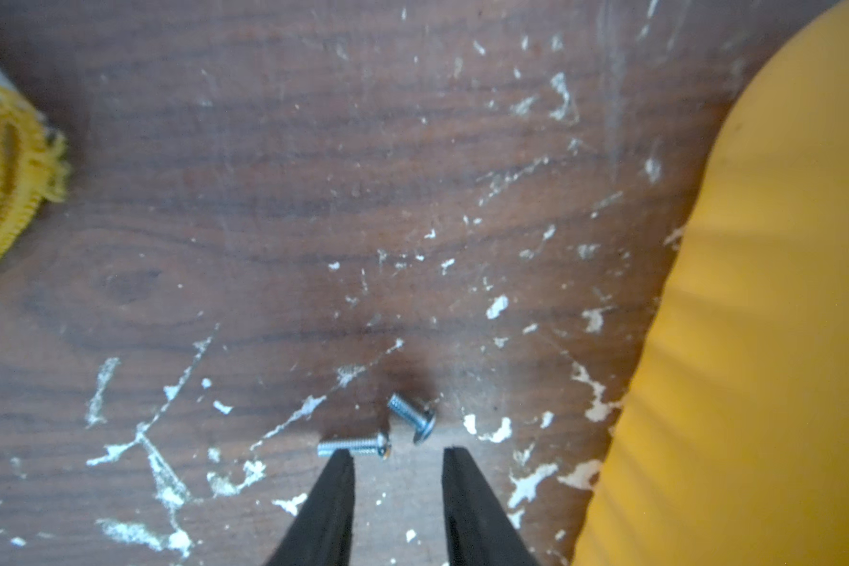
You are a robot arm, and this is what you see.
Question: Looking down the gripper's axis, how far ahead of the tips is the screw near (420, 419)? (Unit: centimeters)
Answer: 1.1

